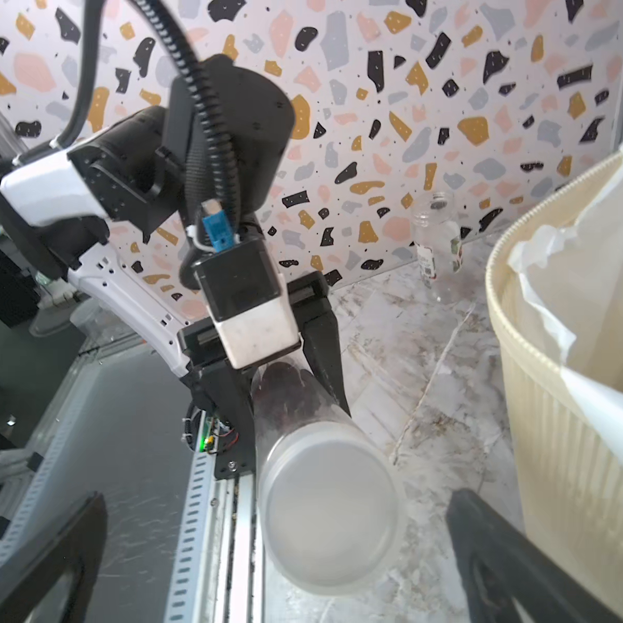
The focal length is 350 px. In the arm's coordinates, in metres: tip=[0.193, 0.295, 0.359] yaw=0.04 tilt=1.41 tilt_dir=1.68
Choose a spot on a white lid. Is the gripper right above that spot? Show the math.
White lid: at (332, 511)
Where the gripper would land: (328, 576)
Error right in the image ≈ 0.007 m
Error up in the image ≈ 0.014 m
Image right, in the arm's axes = (cos(yaw), sin(yaw)) = (cos(0.04), sin(0.04)) = (0.999, 0.040)
Image up, in the arm's axes = (-sin(yaw), cos(yaw)) = (-0.040, 0.999)
Move = error right × image right + error up × image up = 0.007 × (0.999, 0.040) + 0.014 × (-0.040, 0.999) = (0.006, 0.014) m
Goal = tip + move = (0.193, 0.295) + (0.006, 0.014) = (0.199, 0.309) m
Distance to move = √(0.006² + 0.014²) = 0.015 m
Lined up (within 0.02 m)? 0.015 < 0.02, so yes
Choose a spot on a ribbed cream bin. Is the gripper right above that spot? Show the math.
Ribbed cream bin: at (595, 522)
Where the gripper would land: (328, 576)
Error right in the image ≈ 0.121 m
Error up in the image ≈ 0.040 m
Image right, in the arm's axes = (cos(yaw), sin(yaw)) = (cos(0.04), sin(0.04)) = (0.999, 0.040)
Image up, in the arm's axes = (-sin(yaw), cos(yaw)) = (-0.040, 0.999)
Move = error right × image right + error up × image up = 0.121 × (0.999, 0.040) + 0.040 × (-0.040, 0.999) = (0.119, 0.045) m
Goal = tip + move = (0.193, 0.295) + (0.119, 0.045) = (0.312, 0.340) m
Distance to move = √(0.119² + 0.045²) = 0.127 m
Lined up (within 0.02 m)? 0.127 ≥ 0.02, so no
